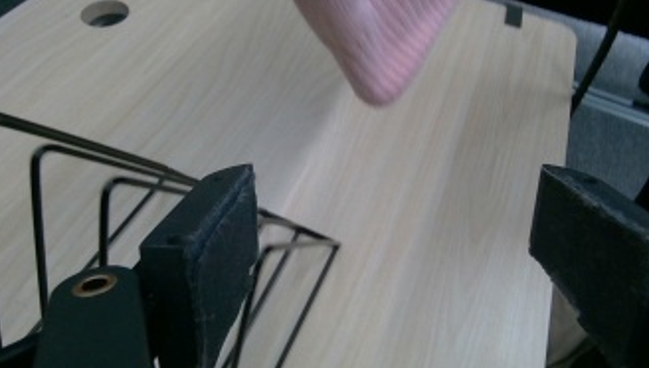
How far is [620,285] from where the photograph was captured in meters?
0.070

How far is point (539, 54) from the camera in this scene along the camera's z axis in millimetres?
500

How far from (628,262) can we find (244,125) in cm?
37.3

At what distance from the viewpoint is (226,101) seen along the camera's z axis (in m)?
0.428

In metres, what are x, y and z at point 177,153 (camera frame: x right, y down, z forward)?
(-0.130, -0.028, 0.390)

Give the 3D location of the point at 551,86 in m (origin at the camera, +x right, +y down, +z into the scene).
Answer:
(0.261, -0.113, 0.470)

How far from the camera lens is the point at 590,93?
4.836 ft

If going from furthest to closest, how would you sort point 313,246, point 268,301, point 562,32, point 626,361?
point 562,32 → point 313,246 → point 268,301 → point 626,361

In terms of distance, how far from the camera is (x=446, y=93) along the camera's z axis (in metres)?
0.452

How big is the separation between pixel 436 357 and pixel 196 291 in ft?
0.902

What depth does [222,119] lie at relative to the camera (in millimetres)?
415

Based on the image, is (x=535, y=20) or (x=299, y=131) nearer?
(x=299, y=131)

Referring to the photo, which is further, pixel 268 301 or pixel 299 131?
pixel 299 131

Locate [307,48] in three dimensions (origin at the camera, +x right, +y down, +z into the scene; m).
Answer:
(-0.018, -0.153, 0.478)

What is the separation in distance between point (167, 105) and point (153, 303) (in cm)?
38.2

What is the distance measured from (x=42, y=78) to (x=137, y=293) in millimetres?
455

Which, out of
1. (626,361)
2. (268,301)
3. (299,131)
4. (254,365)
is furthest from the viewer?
(299,131)

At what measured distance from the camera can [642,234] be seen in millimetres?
65

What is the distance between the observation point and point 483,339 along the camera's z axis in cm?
31.1

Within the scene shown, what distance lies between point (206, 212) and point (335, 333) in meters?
0.256

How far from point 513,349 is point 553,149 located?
0.212m

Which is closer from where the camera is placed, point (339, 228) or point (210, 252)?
point (210, 252)

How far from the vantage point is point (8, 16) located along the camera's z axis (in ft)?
1.559
